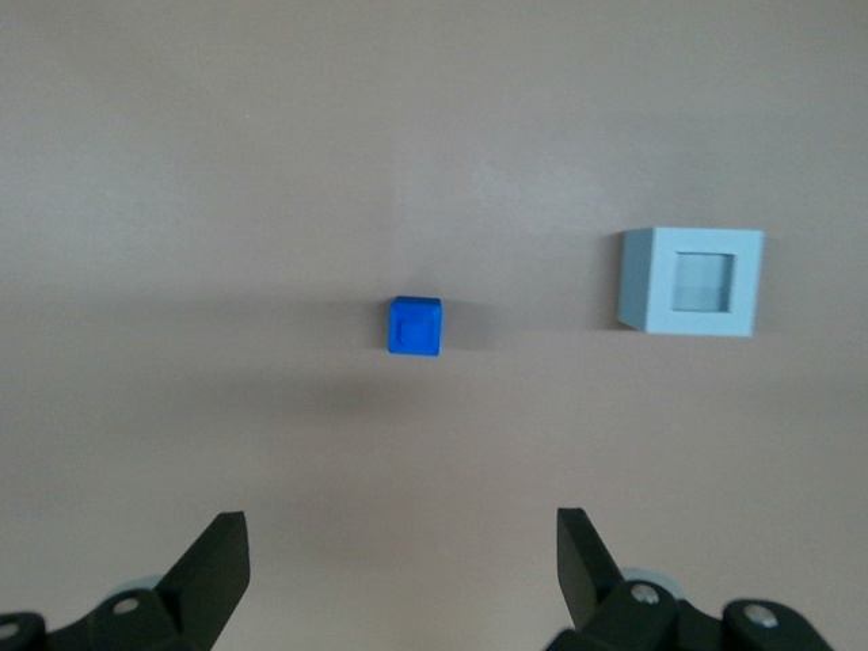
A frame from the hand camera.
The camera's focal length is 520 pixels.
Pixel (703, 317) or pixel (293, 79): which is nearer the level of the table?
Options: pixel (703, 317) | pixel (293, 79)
pixel (293, 79)
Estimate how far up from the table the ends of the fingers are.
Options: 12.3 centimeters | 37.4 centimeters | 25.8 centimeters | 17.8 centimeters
37.4 centimeters
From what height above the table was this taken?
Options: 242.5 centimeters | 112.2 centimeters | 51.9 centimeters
51.9 centimeters
